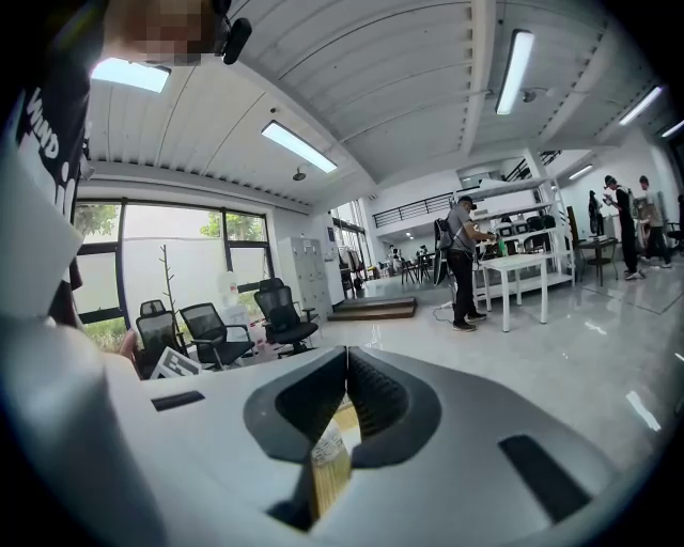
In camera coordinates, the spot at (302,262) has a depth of 3.12 m.
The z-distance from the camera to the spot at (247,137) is 1.50 m.
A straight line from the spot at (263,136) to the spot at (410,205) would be 4.07 m long.
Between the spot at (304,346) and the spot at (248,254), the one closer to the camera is the spot at (304,346).
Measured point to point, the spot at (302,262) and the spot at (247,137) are 2.26 m apart.
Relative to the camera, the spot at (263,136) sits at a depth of 1.58 m.
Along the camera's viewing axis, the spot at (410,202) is 4.35 m out.
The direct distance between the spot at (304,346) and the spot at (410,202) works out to 4.55 m.
